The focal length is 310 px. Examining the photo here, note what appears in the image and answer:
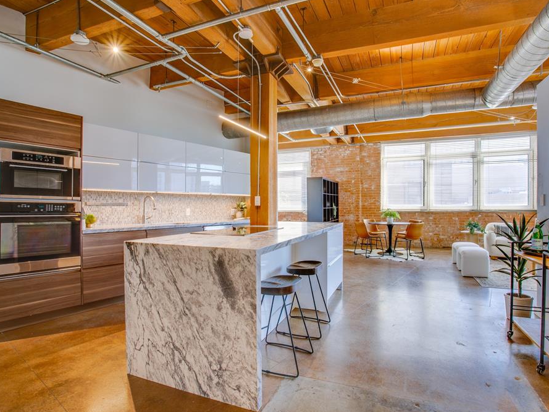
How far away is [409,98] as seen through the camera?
502cm

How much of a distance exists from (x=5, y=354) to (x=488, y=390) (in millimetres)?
3794

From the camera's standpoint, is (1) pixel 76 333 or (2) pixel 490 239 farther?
(2) pixel 490 239

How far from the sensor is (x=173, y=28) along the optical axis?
395 centimetres

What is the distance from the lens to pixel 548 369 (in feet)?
7.64

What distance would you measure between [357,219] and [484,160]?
368 cm

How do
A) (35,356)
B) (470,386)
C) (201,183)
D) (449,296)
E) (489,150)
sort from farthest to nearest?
(489,150) > (201,183) > (449,296) > (35,356) > (470,386)

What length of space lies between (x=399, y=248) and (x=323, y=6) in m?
6.84

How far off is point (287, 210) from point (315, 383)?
8.18 metres

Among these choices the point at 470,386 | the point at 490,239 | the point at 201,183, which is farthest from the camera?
the point at 490,239

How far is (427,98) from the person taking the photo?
493 centimetres

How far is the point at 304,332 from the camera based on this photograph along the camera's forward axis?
3.06 meters

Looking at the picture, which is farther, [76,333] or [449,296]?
[449,296]

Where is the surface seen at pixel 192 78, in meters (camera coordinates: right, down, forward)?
(-1.27, -2.00, 4.85)

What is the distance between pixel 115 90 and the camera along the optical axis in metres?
4.71

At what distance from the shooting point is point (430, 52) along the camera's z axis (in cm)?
467

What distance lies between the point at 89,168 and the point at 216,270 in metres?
2.94

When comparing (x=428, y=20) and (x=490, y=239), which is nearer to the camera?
(x=428, y=20)

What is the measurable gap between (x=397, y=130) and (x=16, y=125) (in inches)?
293

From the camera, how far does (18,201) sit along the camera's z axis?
3.18m

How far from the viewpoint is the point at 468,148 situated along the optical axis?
833 centimetres

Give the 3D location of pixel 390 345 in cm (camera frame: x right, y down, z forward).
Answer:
(104, 125, 275)

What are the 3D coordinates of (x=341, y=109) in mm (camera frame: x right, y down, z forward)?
(1212, -1742, 5509)
